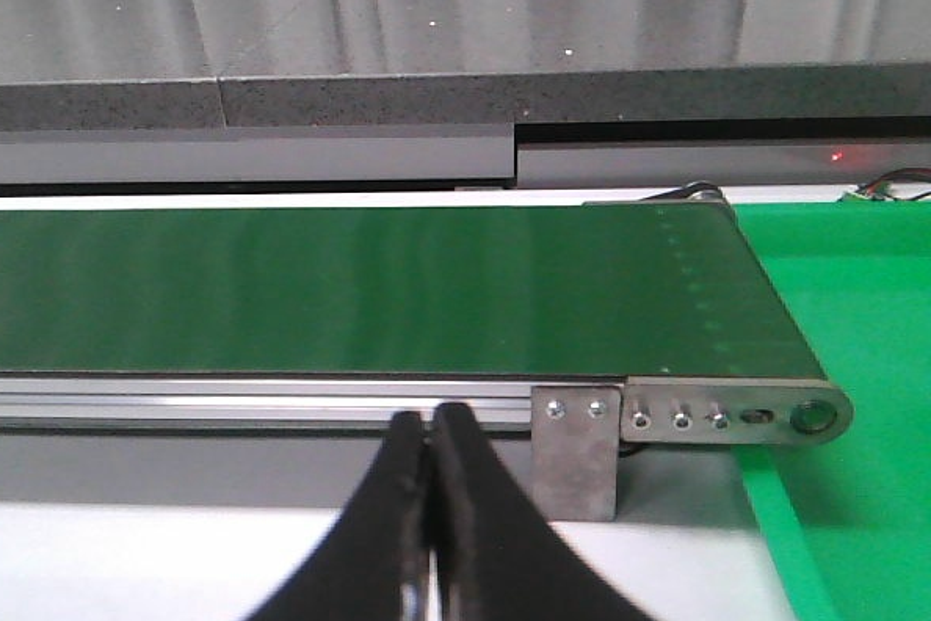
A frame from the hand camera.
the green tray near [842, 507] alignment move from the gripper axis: Right: 0.16 m and down: 0.14 m
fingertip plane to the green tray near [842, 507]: 0.16 m
